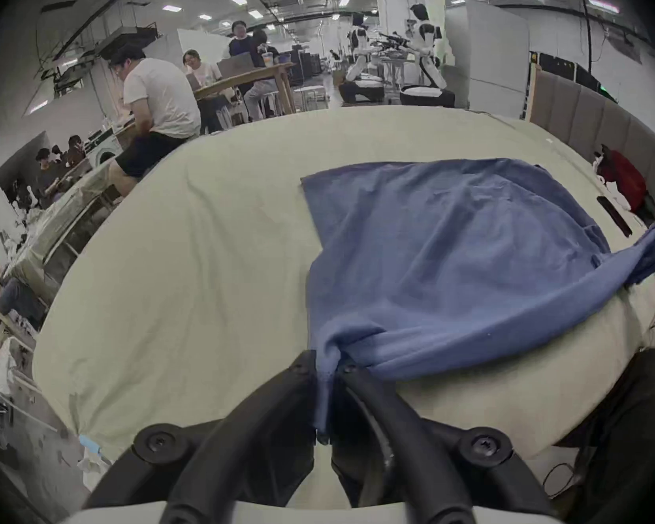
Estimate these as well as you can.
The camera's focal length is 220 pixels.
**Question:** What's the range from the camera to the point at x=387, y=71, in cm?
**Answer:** 273.5cm

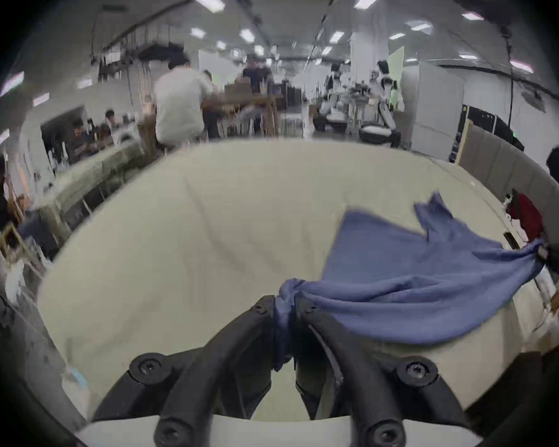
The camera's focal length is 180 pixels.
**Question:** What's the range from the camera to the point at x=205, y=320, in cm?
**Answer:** 20.2cm

